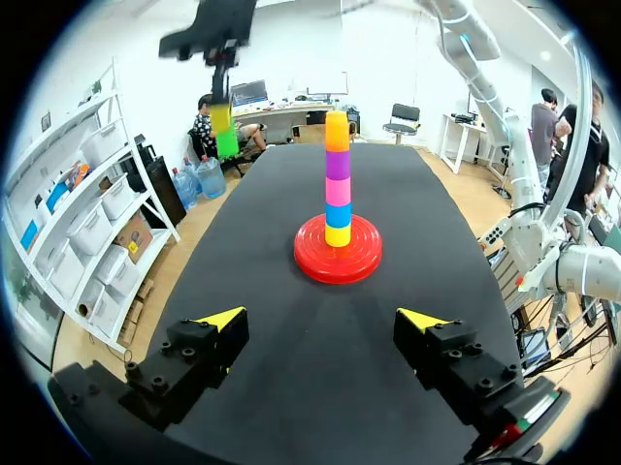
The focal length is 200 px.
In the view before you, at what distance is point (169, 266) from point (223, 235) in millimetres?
1226

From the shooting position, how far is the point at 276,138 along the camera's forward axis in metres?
2.50

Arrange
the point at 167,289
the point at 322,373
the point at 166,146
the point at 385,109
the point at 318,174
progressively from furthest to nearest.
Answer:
the point at 385,109, the point at 166,146, the point at 167,289, the point at 318,174, the point at 322,373

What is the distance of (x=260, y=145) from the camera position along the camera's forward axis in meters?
2.14

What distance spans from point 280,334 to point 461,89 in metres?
3.30

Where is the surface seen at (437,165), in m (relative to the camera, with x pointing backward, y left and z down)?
(-2.185, -1.488, -0.915)

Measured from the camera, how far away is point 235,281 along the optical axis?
1.165ft

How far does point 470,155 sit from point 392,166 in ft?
8.95

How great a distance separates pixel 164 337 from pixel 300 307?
0.27 metres

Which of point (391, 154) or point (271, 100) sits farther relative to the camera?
point (271, 100)

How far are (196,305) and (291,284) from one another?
0.618 ft

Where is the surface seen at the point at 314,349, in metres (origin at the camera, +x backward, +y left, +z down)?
(-0.263, 0.008, 0.162)

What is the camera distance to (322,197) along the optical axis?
21.39 inches

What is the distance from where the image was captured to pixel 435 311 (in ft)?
0.94

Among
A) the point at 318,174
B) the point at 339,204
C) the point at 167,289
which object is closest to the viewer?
the point at 339,204

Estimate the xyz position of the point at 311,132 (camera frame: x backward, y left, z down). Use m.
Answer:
(-1.305, 0.058, -0.737)

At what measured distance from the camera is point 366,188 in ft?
1.85

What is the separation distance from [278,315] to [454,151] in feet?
10.36

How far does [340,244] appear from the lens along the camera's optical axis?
368 millimetres

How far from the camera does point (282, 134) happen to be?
2.47 m

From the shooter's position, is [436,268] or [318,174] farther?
[318,174]

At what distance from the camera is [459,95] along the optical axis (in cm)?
180.7

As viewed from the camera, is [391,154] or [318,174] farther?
[391,154]
